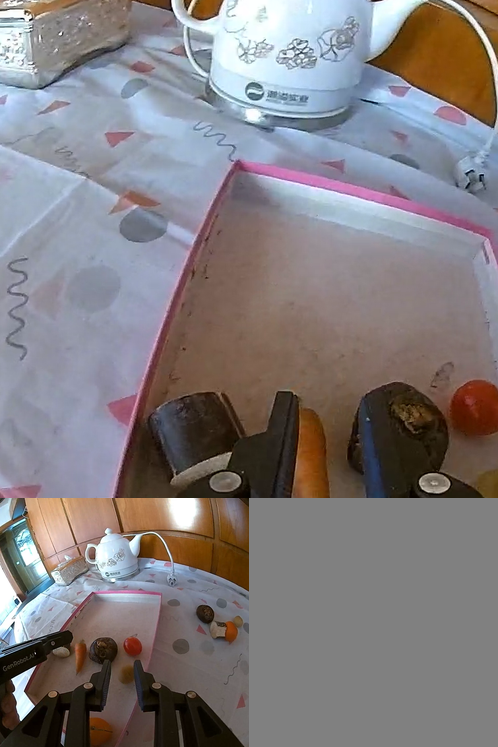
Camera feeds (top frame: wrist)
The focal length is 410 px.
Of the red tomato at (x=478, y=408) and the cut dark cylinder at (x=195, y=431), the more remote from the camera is the red tomato.
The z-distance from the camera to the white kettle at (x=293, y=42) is 30.3 centimeters.
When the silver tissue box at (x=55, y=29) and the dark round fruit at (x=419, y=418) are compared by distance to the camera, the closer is the dark round fruit.
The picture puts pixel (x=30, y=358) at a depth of 17.5 centimeters.
